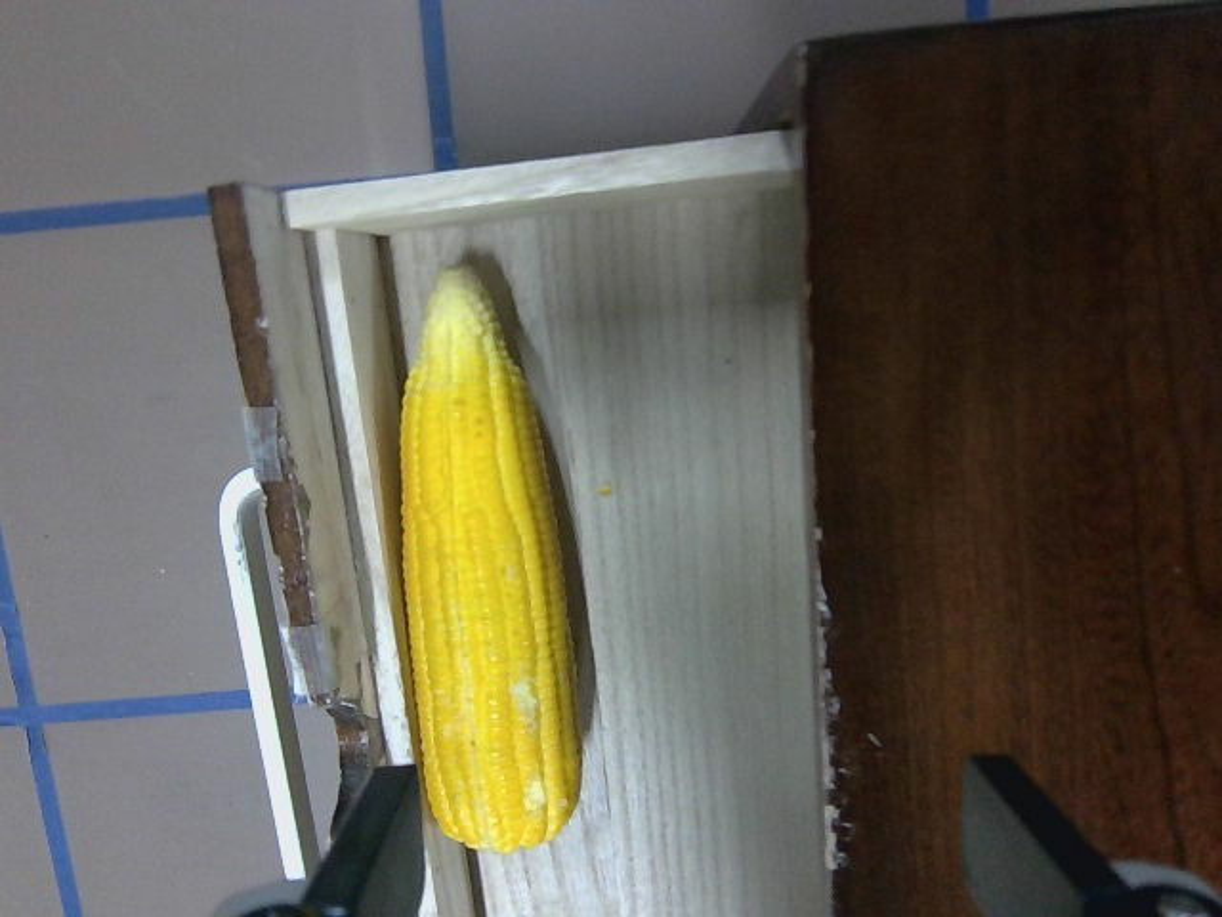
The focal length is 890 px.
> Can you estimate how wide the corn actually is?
0.047 meters
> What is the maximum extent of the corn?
0.187 meters
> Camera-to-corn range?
0.266 meters
